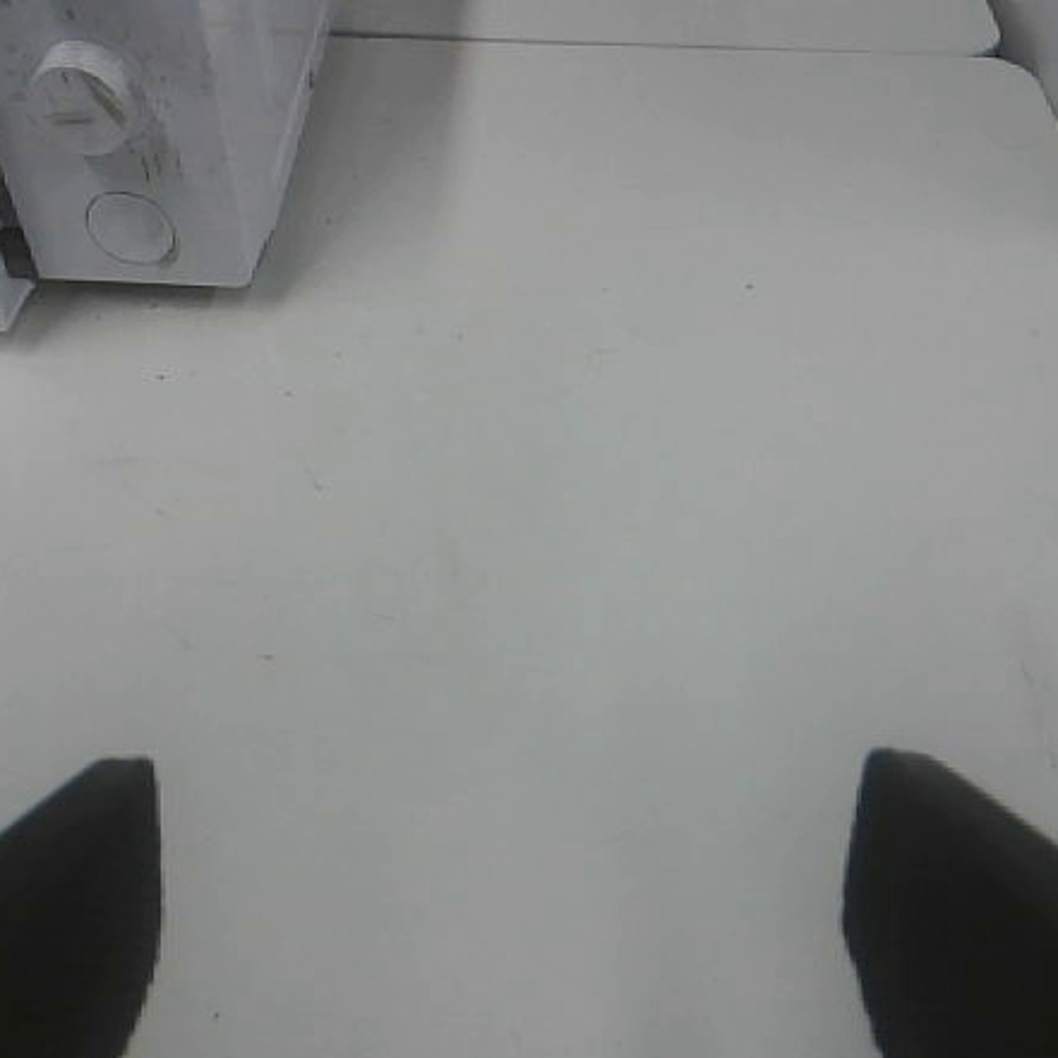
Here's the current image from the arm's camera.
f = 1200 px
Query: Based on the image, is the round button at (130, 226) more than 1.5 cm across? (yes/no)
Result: yes
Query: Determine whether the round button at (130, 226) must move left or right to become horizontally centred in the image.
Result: right
